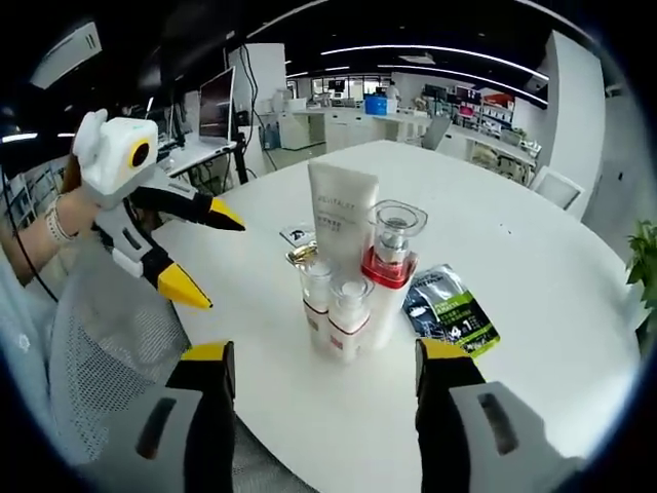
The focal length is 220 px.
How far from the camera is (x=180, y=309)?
0.266 m

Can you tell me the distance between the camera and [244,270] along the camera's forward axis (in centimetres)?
33.0

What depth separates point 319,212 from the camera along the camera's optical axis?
171 millimetres

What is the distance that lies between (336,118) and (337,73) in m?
3.316

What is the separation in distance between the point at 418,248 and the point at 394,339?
18.4 centimetres

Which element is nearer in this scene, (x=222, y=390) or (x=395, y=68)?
(x=222, y=390)

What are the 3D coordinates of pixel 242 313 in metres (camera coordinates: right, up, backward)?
(-0.112, -0.090, -0.266)

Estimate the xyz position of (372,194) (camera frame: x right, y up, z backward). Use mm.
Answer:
(31, 35, -140)

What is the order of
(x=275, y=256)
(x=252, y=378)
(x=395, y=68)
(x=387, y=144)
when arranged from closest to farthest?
(x=252, y=378) → (x=275, y=256) → (x=387, y=144) → (x=395, y=68)

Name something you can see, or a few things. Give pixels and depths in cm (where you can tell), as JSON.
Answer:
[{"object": "round white table", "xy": [534, 267]}, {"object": "tube", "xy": [342, 221], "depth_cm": 16.2}]

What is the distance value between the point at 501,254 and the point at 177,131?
1.767 metres

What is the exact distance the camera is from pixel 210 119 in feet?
1.885

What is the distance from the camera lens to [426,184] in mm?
575

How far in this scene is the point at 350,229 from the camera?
16.1cm

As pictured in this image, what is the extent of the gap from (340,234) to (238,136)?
70.2cm

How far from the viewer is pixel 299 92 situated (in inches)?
182.07

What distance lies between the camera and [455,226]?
1.330 feet
